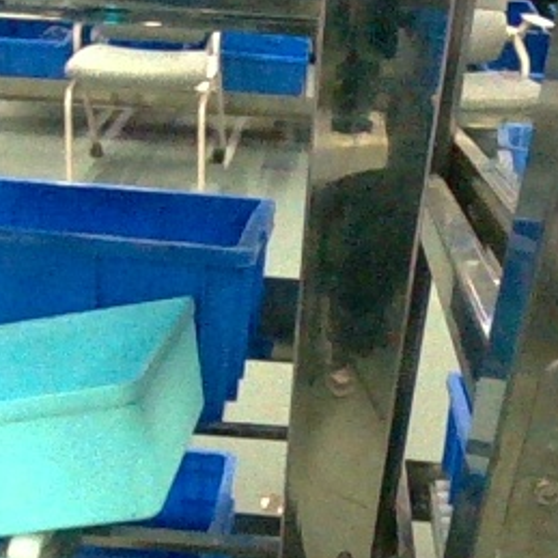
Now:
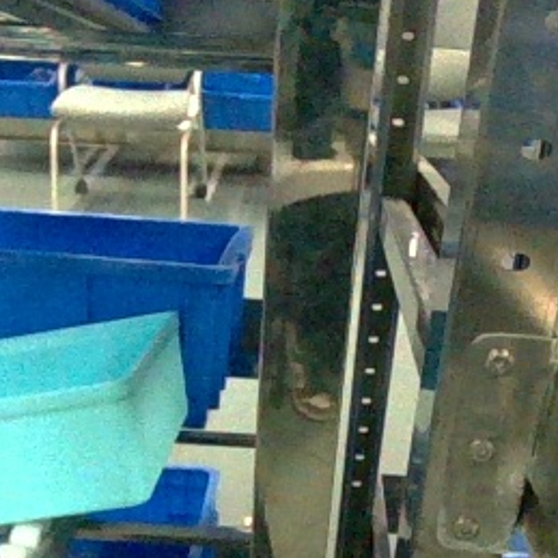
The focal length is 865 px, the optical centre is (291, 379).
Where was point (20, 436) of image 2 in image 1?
[19, 441]
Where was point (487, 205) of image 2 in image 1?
out of view
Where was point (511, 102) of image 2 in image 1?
out of view
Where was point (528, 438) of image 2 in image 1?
out of view
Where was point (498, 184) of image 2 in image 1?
out of view
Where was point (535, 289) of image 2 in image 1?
out of view
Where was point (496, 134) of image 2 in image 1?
out of view
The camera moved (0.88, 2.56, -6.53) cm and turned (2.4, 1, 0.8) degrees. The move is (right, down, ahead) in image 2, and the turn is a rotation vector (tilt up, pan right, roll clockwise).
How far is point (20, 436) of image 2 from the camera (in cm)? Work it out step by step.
Same point in image 1: (19, 441)
Lens distortion: small
Corrected for the turn = (19, 441) rotated by (-2.4, -1, -0.8) degrees = (2, 482)
Parallax in y = 482 - 436 = 46 px
Pixels from centre = 482 - 379 = 103 px
Depth = (focal length × move down - pixels from centre × move ahead) / parallax = (865 × 2.56 - 103 × (-6.53)) / 46 = (2214.4 - (-672.59)) / 46 = 2886.99 / 46 = 62.8 cm
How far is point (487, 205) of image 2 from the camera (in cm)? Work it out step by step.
Same point in image 1: out of view, so can't triangulate
Depth ≈ 37.0 cm
